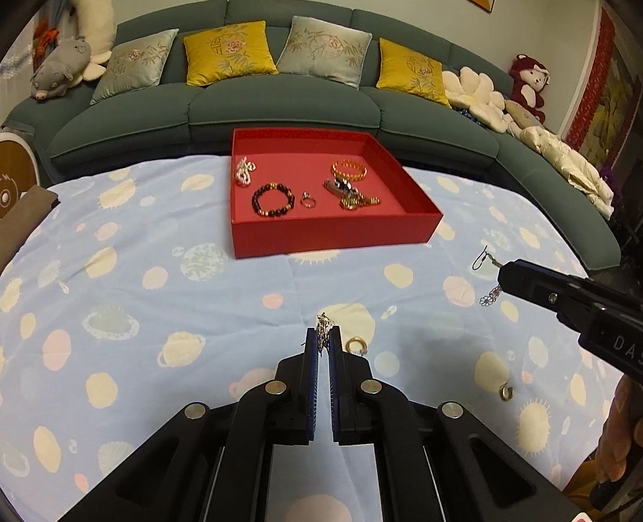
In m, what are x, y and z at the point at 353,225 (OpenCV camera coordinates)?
(0.033, -0.036, 0.264)

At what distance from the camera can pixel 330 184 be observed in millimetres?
362

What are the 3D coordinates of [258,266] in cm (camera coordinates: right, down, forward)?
(-6.3, 0.5, 25.7)

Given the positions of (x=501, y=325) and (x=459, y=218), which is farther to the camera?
(x=459, y=218)

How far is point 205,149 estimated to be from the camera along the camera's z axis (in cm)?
85.3

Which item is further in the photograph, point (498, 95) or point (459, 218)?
point (498, 95)

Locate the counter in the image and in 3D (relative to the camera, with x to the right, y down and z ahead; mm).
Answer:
(135, 309), at (-177, 44, 198)

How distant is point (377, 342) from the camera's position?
221 millimetres

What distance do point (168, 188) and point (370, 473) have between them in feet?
1.349

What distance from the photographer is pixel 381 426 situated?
2.38 inches

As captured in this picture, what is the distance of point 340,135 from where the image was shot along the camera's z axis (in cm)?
42.4

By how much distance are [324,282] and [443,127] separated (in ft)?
3.428

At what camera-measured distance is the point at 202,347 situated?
0.629ft

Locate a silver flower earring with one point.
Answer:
[323, 326]

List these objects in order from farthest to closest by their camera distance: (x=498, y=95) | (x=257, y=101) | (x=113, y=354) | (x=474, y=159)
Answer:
(x=498, y=95)
(x=474, y=159)
(x=257, y=101)
(x=113, y=354)

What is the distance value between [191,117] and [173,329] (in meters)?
0.837

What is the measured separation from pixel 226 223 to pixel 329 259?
0.417 ft

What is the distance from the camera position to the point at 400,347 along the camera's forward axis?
220mm

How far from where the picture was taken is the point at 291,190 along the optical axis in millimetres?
352
